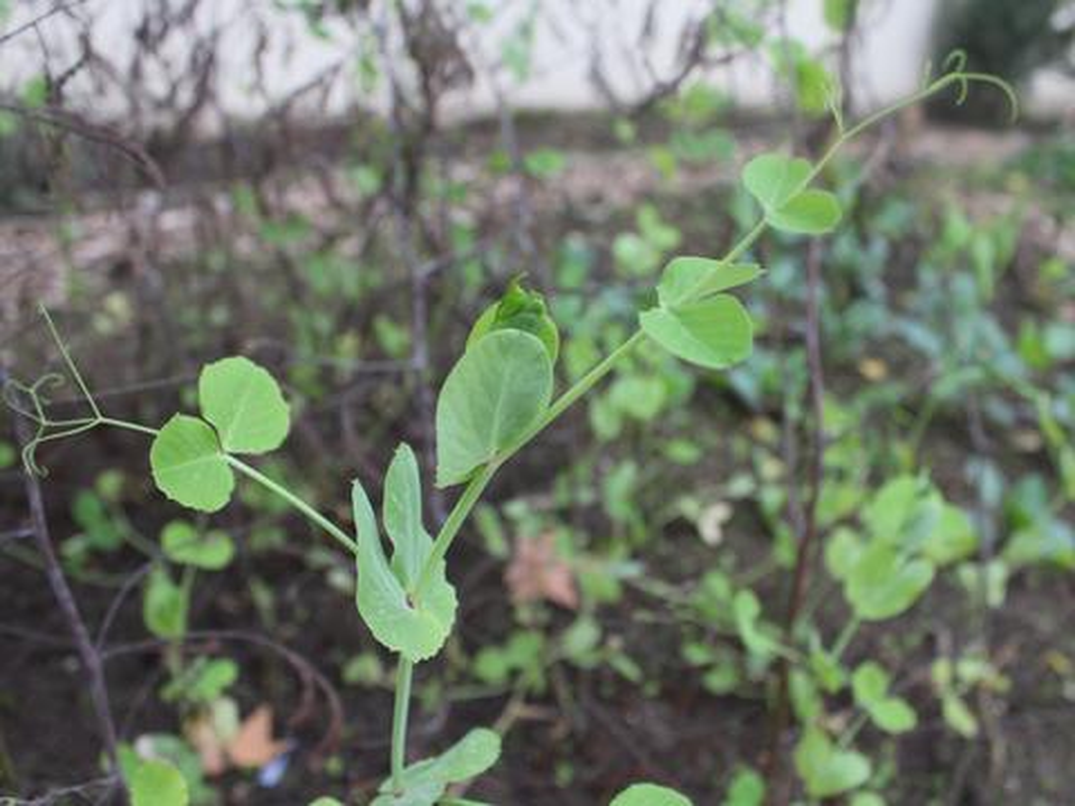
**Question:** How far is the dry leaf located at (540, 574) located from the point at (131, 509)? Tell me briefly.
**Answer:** approx 0.235 metres

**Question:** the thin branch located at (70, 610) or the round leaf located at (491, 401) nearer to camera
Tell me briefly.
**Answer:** The round leaf, it seems.

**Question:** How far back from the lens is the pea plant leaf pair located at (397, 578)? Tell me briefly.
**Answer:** About 0.446 metres.

